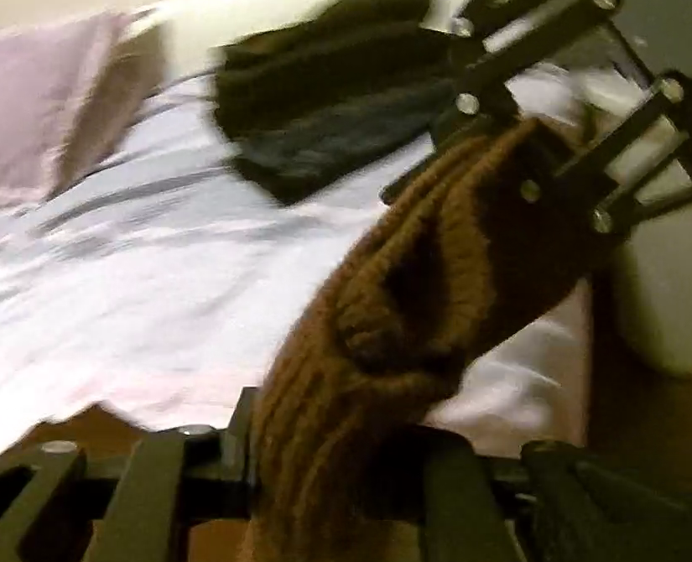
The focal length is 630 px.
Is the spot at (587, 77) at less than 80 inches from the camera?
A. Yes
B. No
A
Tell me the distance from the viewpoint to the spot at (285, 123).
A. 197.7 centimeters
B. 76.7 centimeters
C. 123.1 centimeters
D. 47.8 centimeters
B
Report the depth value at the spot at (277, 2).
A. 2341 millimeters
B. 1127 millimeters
B
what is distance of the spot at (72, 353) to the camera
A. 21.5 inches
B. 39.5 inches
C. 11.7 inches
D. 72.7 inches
A
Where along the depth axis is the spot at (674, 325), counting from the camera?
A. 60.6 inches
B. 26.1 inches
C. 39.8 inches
C
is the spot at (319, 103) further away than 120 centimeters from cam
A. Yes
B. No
B
